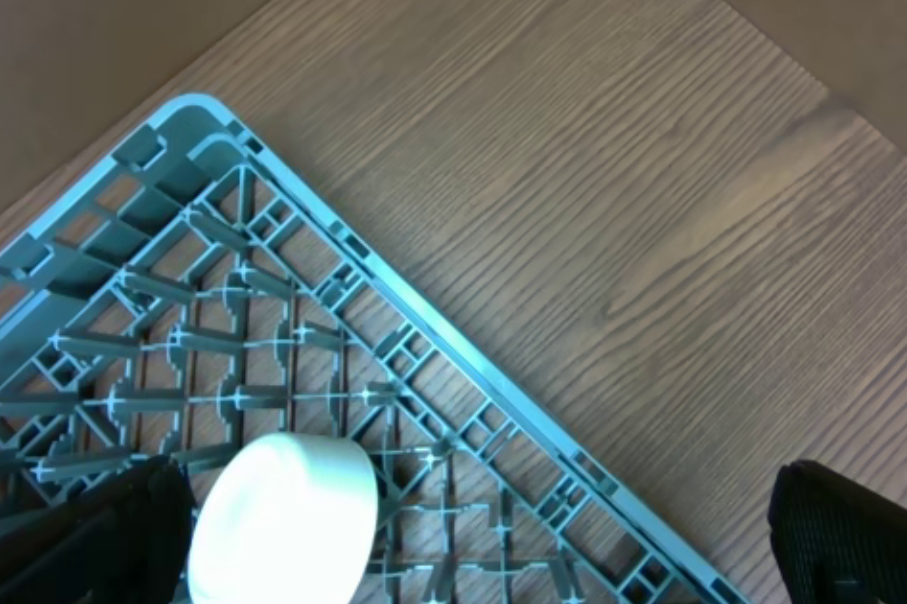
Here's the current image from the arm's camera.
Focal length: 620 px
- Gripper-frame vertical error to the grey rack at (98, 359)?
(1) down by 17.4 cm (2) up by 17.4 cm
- (1) down by 17.4 cm
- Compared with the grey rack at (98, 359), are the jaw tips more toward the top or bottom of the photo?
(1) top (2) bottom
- (2) bottom
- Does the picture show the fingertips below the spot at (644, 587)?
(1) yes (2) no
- (2) no
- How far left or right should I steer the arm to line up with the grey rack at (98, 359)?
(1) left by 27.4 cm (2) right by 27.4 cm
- (1) left by 27.4 cm
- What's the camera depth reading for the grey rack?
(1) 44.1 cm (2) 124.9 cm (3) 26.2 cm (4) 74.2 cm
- (1) 44.1 cm
